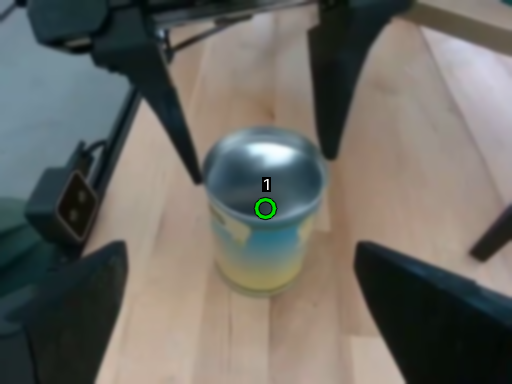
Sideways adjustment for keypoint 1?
Probably 1.5 centimeters right.
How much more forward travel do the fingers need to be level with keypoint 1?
Around 6.4 centimeters forward.
